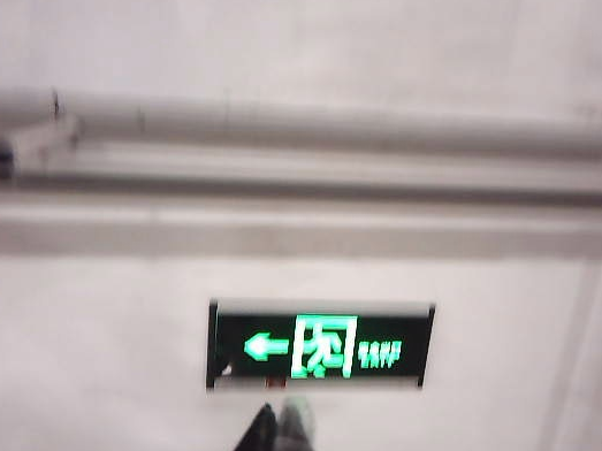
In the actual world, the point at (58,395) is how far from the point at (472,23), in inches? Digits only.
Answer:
20.4
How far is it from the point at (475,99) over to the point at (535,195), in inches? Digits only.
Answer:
3.9
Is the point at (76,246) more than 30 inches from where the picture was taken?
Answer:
Nope.
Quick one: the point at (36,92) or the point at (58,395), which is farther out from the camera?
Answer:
point at (58,395)
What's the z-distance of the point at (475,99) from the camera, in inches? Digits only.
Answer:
17.8
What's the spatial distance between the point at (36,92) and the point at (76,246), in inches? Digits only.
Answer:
5.2
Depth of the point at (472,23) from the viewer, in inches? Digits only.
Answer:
16.8
